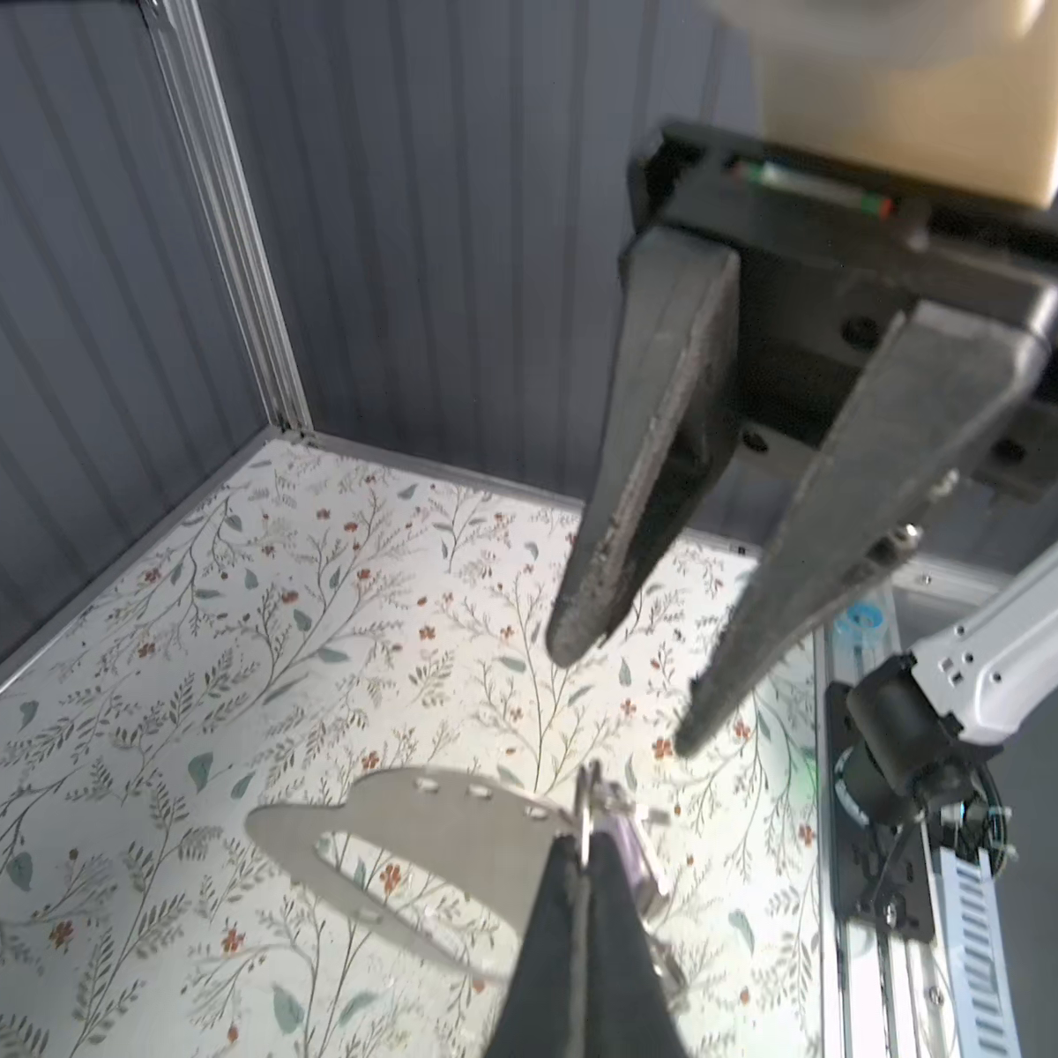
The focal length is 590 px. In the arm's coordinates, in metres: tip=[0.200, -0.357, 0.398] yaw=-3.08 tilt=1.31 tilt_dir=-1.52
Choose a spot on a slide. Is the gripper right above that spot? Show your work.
Slide: pixel (815, 187)
Going straight down, the gripper lands: below the image
Offset right in the image ≈ 0.040 m
Offset up in the image ≈ 0.084 m
Image right, in the arm's axes = (cos(yaw), sin(yaw)) = (cos(-3.08), sin(-3.08)) = (-0.998, -0.062)
Image up, in the arm's axes = (-sin(yaw), cos(yaw)) = (0.062, -0.998)
Move = offset right × image right + offset up × image up = 0.040 × (-0.998, -0.062) + 0.084 × (0.062, -0.998) = (-0.035, -0.086) m
Target = tip + move = (0.200, -0.357) + (-0.035, -0.086) = (0.165, -0.443) m
Length of the move = √((-0.035)² + (-0.086)²) = 0.093 m
Lined up (within 0.02 m)? 0.093 ≥ 0.02, so no
